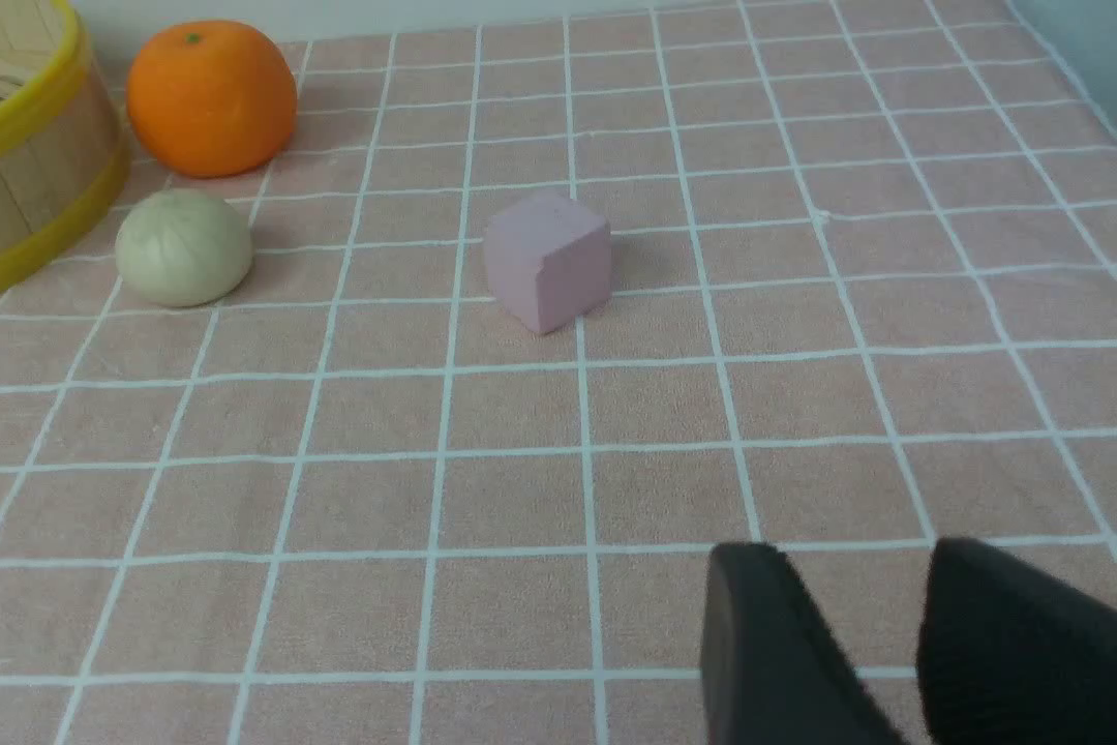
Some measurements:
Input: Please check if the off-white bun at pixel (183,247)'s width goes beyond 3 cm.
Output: Yes.
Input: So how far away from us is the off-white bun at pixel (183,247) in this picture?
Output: 14.5 in.
